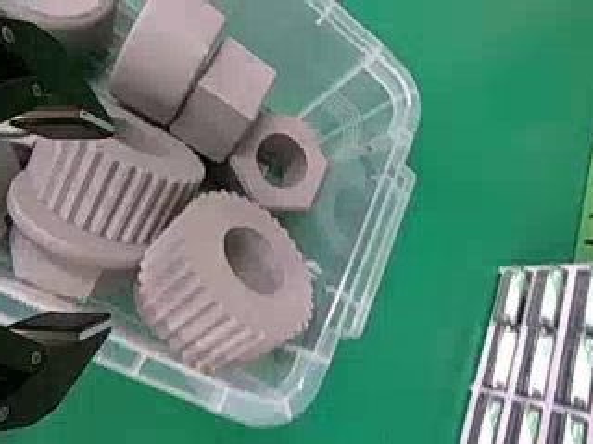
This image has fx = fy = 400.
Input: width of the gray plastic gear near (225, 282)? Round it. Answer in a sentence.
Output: To fit around the gray plastic gear near (225, 282), the fingers should spread 9 centimetres.
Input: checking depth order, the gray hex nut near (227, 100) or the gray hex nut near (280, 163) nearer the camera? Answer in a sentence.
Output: Comparing the gray hex nut near (227, 100) and the gray hex nut near (280, 163), the smaller distance from the camera belongs to the gray hex nut near (227, 100).
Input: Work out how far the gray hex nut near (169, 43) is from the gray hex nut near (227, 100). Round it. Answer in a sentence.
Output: Between the gray hex nut near (169, 43) and the gray hex nut near (227, 100), the distance is 5 centimetres.
